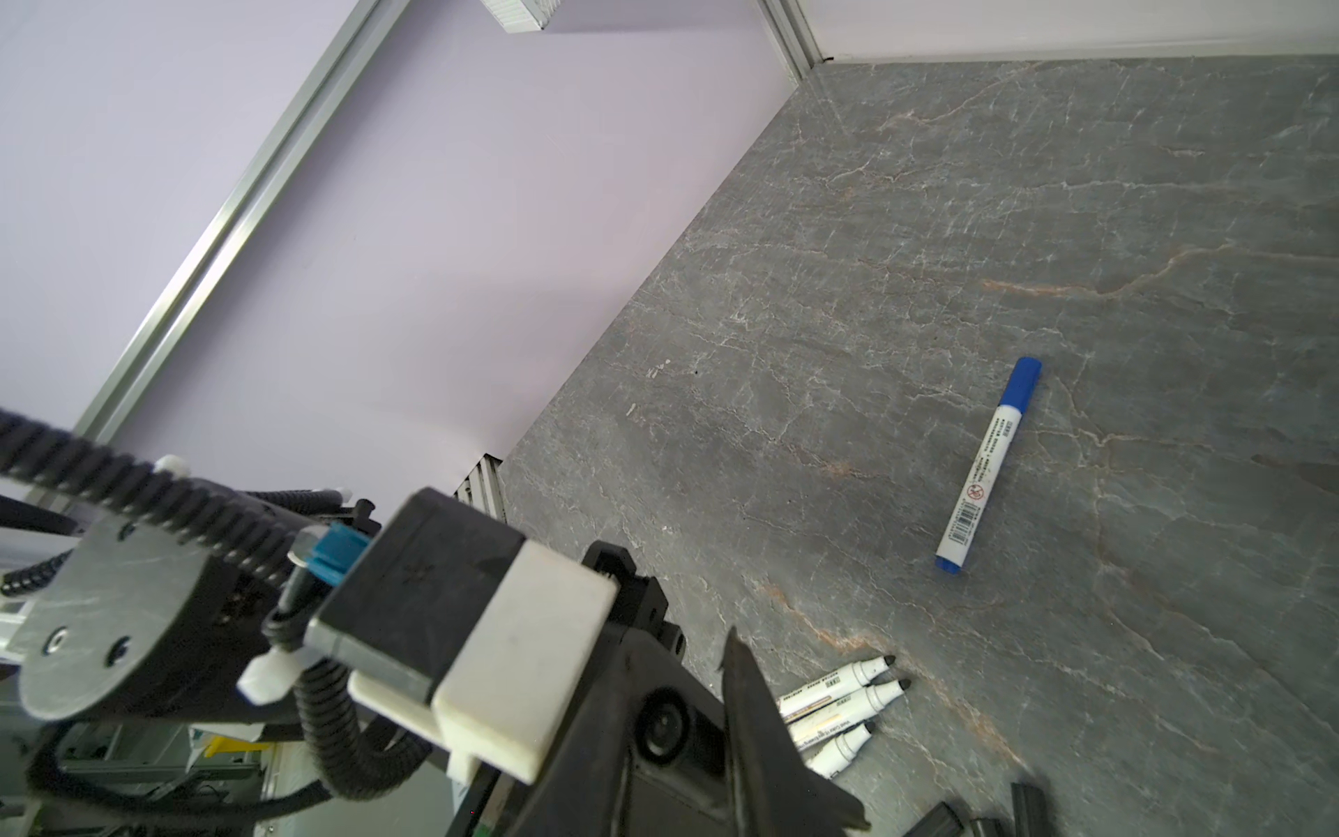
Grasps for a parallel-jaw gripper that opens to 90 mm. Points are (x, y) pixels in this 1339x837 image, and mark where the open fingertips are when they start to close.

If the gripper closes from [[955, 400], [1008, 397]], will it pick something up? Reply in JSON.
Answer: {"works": false, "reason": "finger_hits_object"}

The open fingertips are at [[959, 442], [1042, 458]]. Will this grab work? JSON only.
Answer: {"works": true}

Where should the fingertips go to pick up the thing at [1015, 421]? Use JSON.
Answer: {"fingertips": [[961, 456], [1024, 475]]}

